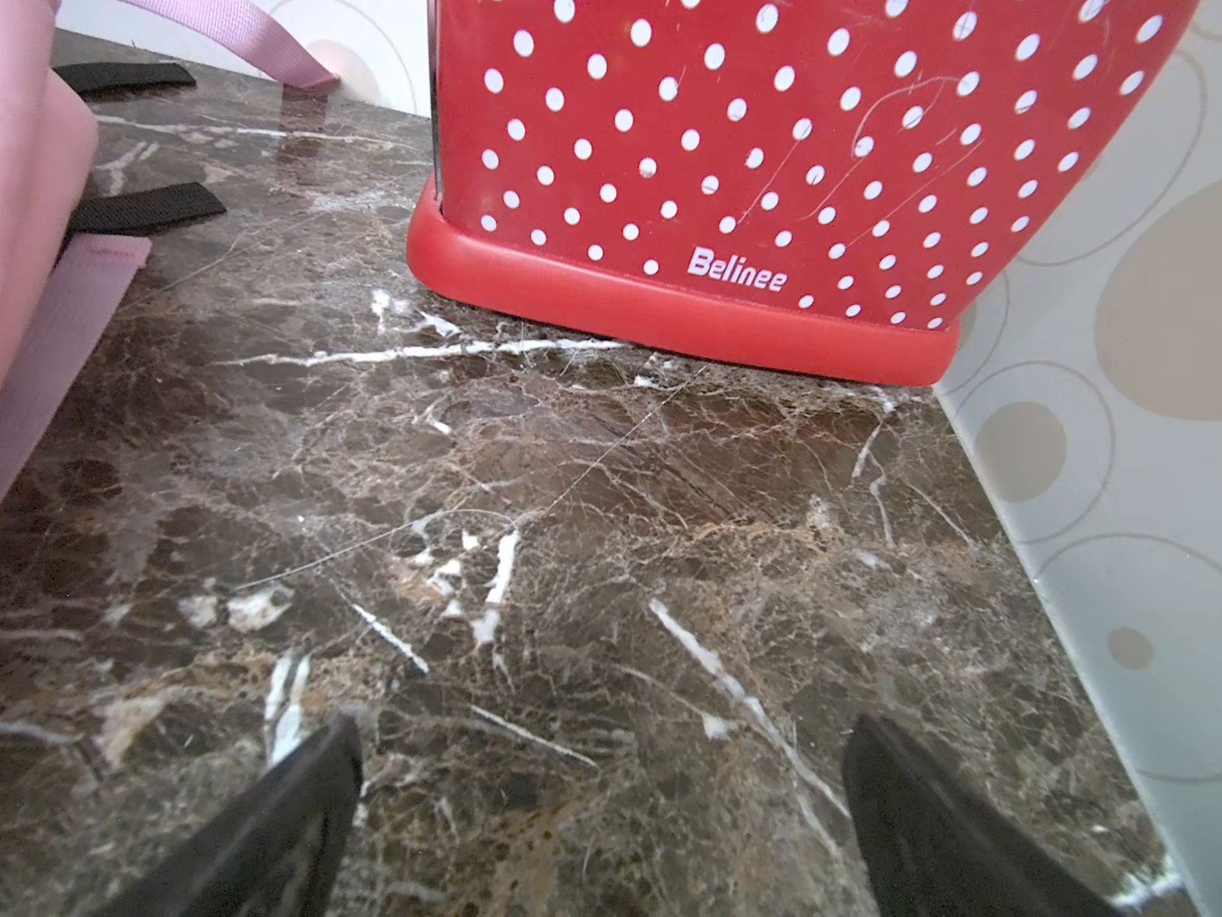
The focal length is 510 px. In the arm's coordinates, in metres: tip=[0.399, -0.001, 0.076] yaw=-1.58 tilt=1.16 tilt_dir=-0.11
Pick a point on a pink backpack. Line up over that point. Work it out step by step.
Pink backpack: at (14, 176)
Spot straight below the gripper: (553, 802)
Error right in the image ≈ -0.166 m
Error up in the image ≈ 0.117 m
Image right, in the arm's axes = (cos(yaw), sin(yaw)) = (cos(-1.58), sin(-1.58)) = (-0.009, -1.000)
Image up, in the arm's axes = (-sin(yaw), cos(yaw)) = (1.000, -0.009)
Move = error right * image right + error up * image up = -0.166 * (-0.009, -1.000) + 0.117 * (1.000, -0.009) = (0.118, 0.165) m
Goal = tip + move = (0.399, -0.001) + (0.118, 0.165) = (0.517, 0.164) m
Distance to move = sqrt(0.118^2 + 0.165^2) = 0.203 m
Lined up already (within 0.02 m)? 0.203 >= 0.02, so no
